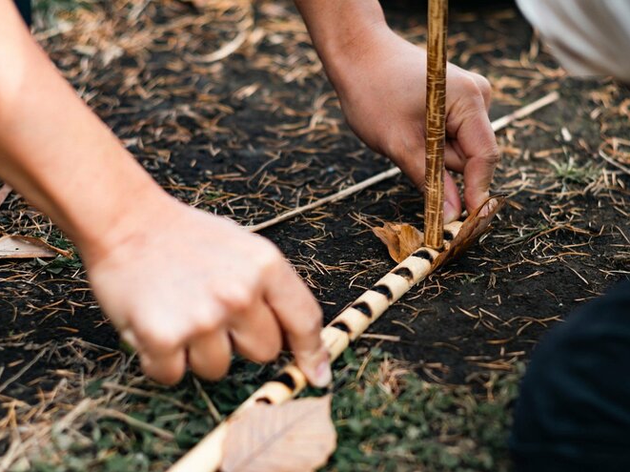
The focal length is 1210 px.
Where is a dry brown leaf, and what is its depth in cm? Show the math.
Location: (452, 249)
Edges: (387, 247), (503, 204)
Span in the image = √((503 − 387)² + (247 − 204)²) = 124 px
Real span ≈ 8.3 cm
Depth = focal length × real span / span in the image = 1210 × 8.3 / 124 = 81.0 cm
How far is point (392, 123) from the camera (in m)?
0.852
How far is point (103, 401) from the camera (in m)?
0.690
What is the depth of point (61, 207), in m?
0.637
